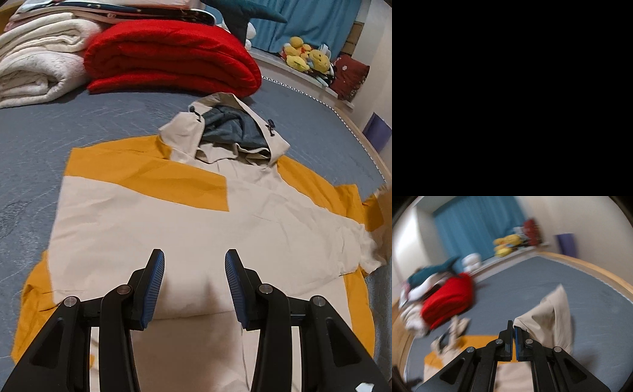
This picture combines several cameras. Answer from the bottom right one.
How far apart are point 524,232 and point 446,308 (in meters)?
1.192

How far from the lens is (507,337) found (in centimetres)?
8.7

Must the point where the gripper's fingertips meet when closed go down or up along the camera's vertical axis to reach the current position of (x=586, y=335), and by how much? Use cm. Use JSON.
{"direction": "down", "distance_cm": 8.8}

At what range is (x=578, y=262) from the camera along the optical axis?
506 millimetres

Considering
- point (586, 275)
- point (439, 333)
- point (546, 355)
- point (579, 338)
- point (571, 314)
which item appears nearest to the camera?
point (546, 355)

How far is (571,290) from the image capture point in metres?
0.409

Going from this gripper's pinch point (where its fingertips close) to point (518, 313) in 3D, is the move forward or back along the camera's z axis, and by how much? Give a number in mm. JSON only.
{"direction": "forward", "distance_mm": 305}

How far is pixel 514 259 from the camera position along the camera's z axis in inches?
40.22

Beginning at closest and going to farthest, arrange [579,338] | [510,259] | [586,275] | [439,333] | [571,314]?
[579,338]
[571,314]
[586,275]
[439,333]
[510,259]

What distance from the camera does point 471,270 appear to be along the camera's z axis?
3.313ft

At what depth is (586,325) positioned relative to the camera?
0.243m

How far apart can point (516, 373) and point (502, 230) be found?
1.843m

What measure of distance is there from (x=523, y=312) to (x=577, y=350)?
28.7 centimetres

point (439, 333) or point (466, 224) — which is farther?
point (466, 224)

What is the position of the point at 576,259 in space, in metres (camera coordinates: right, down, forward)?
(0.492, -0.299, 0.555)

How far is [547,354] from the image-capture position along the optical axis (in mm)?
62

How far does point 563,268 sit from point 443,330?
1.038m

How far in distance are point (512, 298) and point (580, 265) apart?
510 millimetres

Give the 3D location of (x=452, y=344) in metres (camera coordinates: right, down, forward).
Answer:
(-0.275, 0.212, 0.322)

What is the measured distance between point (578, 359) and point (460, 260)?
6.301ft

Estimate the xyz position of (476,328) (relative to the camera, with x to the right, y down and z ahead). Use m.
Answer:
(-0.194, 0.161, 0.454)

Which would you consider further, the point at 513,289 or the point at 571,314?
the point at 513,289

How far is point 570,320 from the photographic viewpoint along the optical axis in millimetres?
294

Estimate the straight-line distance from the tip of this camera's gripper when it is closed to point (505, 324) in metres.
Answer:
0.294

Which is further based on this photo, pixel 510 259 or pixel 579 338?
pixel 510 259

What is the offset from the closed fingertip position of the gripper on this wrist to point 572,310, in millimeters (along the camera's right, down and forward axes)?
(243, 16, 193)

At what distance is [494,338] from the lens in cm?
35.9
